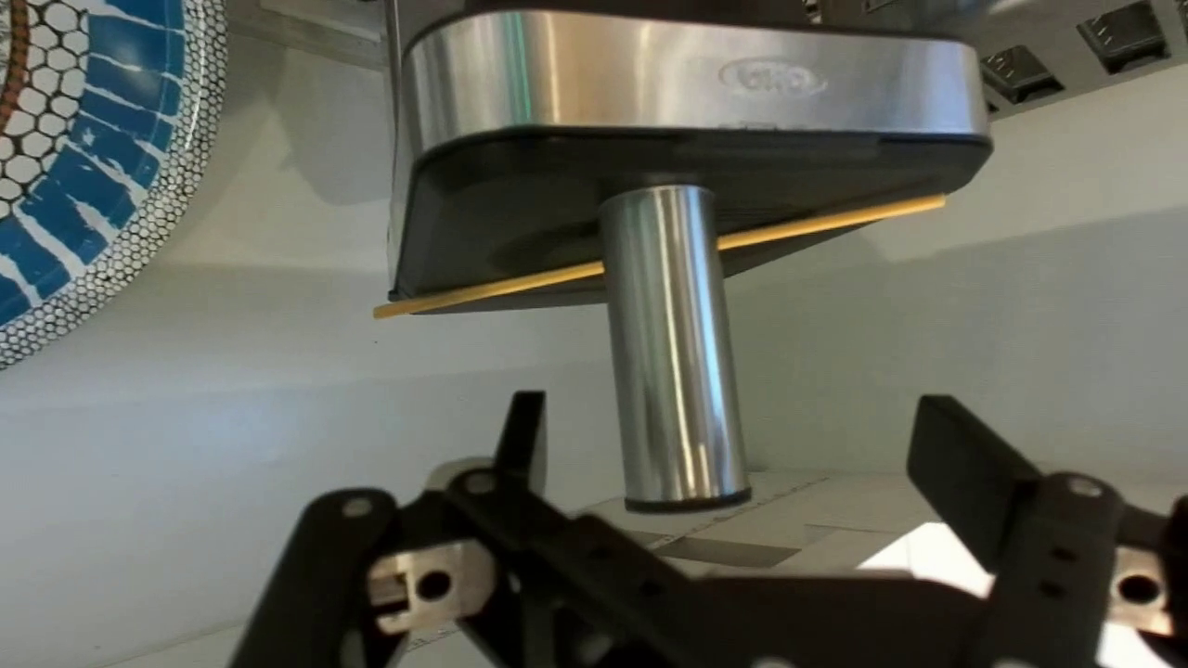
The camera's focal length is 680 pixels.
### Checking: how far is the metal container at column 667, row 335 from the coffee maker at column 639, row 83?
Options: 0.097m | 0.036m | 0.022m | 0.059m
0.059m

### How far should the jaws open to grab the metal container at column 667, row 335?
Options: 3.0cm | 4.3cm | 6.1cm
3.0cm

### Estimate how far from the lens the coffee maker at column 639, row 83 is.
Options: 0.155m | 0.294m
0.155m

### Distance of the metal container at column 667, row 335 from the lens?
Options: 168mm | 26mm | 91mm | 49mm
168mm

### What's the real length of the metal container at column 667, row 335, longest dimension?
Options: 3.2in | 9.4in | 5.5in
3.2in

